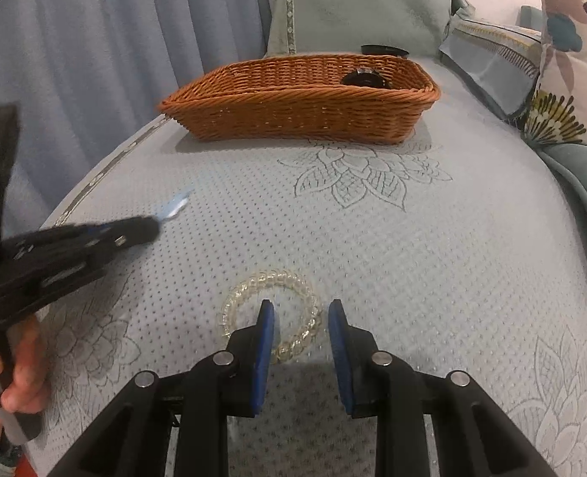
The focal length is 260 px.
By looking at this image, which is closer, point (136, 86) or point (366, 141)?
point (366, 141)

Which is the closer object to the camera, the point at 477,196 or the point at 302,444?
the point at 302,444

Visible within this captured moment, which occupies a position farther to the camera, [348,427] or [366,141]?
[366,141]

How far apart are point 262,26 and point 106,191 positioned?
1120 mm

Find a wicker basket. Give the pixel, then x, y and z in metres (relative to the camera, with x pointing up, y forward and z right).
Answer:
(299,111), at (0.113, 0.214, 0.004)

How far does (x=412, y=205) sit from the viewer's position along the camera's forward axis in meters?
0.168

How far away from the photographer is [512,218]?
15.3cm

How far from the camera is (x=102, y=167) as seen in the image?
0.340 metres

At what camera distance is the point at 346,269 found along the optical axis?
14.1cm

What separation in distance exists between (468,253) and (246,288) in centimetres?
13.6

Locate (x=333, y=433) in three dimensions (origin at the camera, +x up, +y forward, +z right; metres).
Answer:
(-0.082, 0.087, 0.016)

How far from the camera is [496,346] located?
3.81 inches

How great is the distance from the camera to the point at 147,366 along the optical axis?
0.381 ft

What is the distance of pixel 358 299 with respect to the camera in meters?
0.128

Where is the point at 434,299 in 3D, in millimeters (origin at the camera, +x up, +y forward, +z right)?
(-32, 121, 74)

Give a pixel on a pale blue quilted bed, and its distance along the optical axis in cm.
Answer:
(451, 268), 13.1 cm

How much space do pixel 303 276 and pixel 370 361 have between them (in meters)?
0.073

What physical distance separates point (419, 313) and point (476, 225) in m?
0.087

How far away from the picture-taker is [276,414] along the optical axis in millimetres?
96
